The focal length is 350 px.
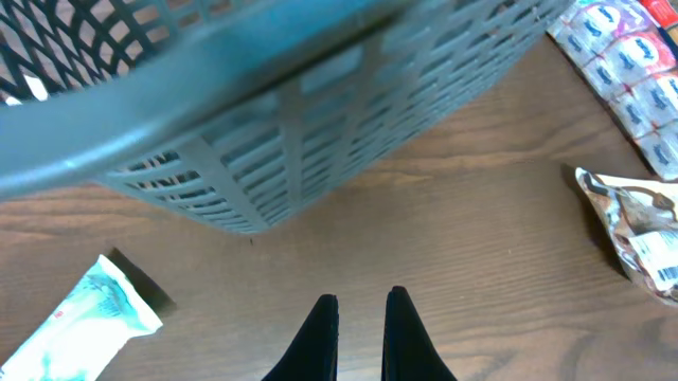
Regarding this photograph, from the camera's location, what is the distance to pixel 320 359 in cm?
6.3

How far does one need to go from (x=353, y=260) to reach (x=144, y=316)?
18.3cm

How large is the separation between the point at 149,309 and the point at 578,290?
397 millimetres

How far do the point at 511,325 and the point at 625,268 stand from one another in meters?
0.127

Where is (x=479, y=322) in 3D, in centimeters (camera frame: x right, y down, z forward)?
(12.9, 12.4, 32.1)

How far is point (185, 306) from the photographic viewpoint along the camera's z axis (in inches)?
12.05

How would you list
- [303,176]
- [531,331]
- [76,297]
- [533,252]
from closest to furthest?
[303,176]
[76,297]
[531,331]
[533,252]

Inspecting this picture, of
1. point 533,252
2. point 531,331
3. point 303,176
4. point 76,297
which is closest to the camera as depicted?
point 303,176

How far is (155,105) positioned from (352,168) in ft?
0.791

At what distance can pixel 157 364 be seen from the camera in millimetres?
289

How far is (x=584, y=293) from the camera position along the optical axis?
0.338 meters

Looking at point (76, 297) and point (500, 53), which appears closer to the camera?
point (500, 53)

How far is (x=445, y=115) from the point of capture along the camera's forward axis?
36.8 cm

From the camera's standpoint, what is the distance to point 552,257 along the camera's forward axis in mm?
348

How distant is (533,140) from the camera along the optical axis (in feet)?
1.292

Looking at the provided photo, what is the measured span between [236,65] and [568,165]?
0.421m

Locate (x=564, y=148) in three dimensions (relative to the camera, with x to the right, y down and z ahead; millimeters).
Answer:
(256, -49, 393)

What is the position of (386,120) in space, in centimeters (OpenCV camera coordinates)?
(2.8, -4.5, 21.9)

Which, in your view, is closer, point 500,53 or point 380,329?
point 500,53

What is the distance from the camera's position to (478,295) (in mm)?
330

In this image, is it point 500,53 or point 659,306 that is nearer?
point 500,53

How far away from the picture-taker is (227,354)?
29.6 cm

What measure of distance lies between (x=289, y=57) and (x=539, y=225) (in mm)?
367
